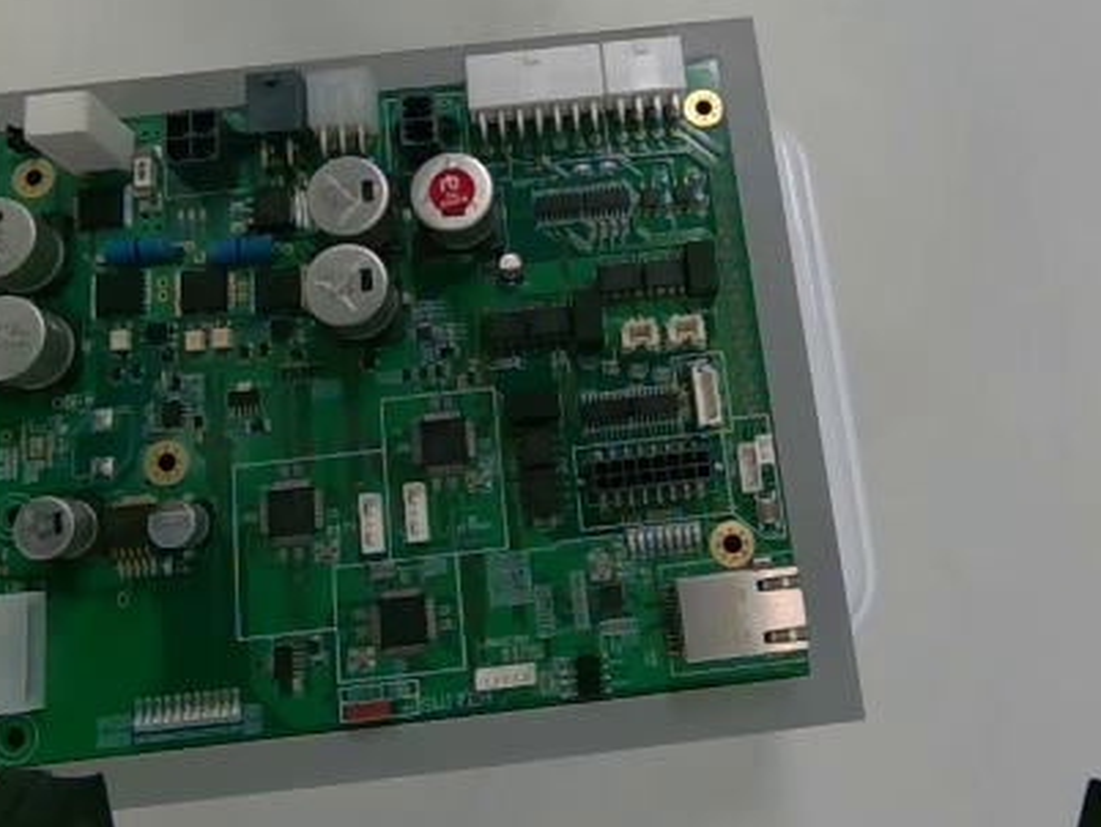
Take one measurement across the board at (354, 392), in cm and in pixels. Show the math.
Actual size ≈ 13.1 cm
Opposite edges: (324, 125), (392, 723)
Apparent size = √((392 − 324)² + (723 − 125)²) = 602 px
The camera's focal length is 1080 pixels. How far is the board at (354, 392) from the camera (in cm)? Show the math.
Distance from the camera = focal length × actual size ÷ apparent size = 1080 × 13.1 ÷ 602 = 23.5 cm
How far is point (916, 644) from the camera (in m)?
0.350
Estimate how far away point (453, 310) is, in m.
0.243
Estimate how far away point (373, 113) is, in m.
0.246
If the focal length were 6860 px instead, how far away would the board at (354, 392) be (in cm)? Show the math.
Distance from the camera = focal length × actual size ÷ apparent size = 6860 × 13.1 ÷ 602 = 149.3 cm
